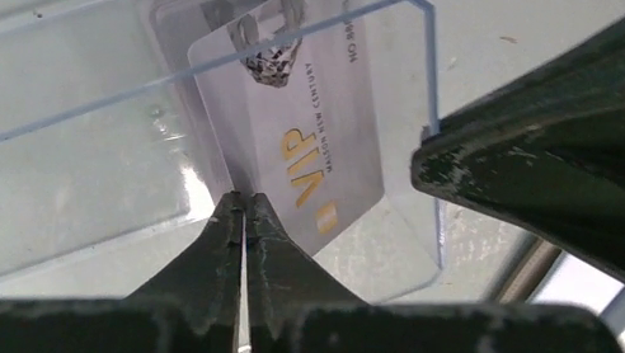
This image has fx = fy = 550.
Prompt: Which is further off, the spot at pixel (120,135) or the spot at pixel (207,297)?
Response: It's the spot at pixel (120,135).

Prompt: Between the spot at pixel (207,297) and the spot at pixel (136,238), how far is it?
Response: Best guess: 0.138 m.

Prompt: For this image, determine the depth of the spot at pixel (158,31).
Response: I'd say 0.159 m.

